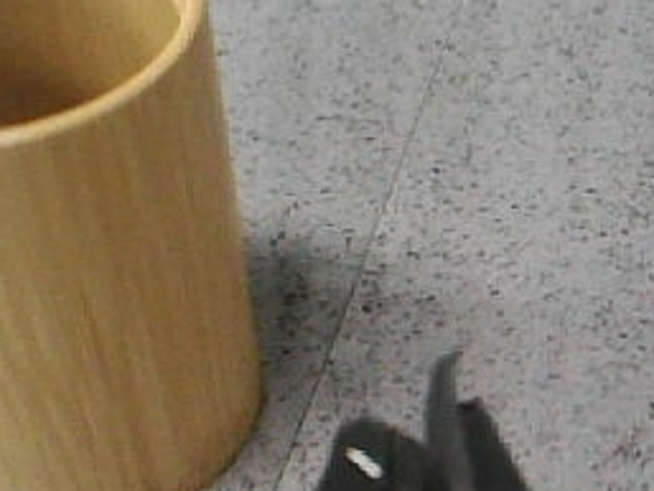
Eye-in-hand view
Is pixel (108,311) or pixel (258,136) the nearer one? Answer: Pixel (108,311)
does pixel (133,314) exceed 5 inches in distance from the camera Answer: Yes
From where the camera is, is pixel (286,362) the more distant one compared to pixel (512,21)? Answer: No
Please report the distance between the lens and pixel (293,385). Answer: 13.4 inches
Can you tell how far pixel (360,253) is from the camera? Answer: 14.7 inches
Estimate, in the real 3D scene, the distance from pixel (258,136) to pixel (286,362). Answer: 3.7 inches
